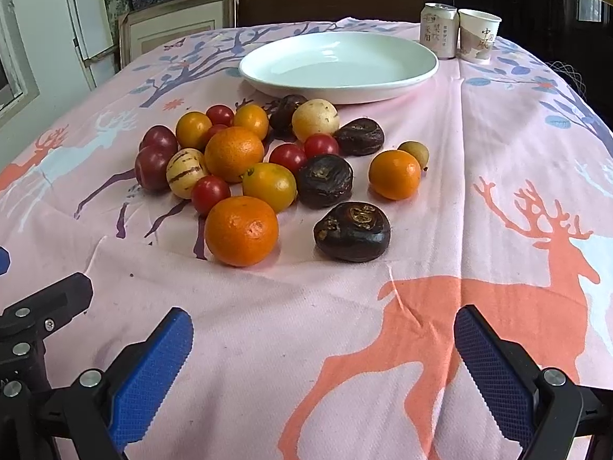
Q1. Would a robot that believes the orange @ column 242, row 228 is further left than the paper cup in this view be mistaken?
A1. no

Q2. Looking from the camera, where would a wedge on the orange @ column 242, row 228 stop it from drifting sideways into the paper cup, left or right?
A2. right

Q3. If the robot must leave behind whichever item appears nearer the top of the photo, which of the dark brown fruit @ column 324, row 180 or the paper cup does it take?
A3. the dark brown fruit

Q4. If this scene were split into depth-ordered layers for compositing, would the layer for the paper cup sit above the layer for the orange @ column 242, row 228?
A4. no

